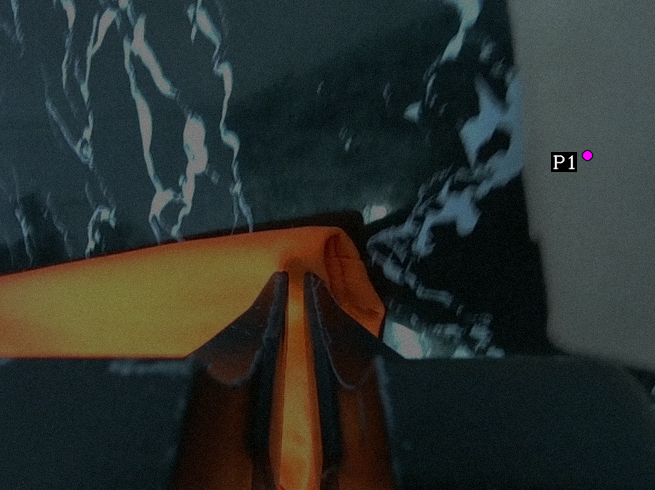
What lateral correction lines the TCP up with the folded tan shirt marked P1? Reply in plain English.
7.0 centimeters to the right or so.
